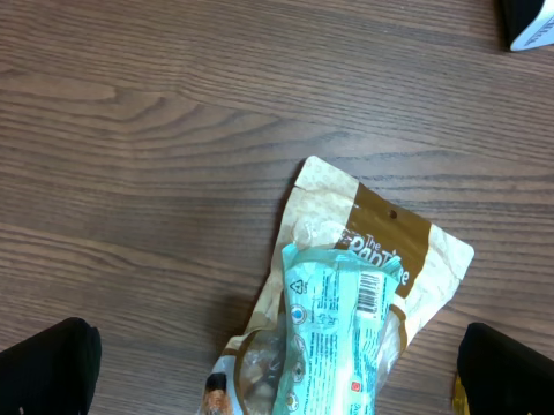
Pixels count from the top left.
<question>farther from camera: the point at [44, 399] or the point at [246, 271]?</question>
<answer>the point at [246, 271]</answer>
<question>depth from camera for the point at [150, 193]</question>
<answer>29.6 centimeters</answer>
<question>What's the range from the camera to the point at [446, 243]?</question>
<answer>29.5 centimeters</answer>
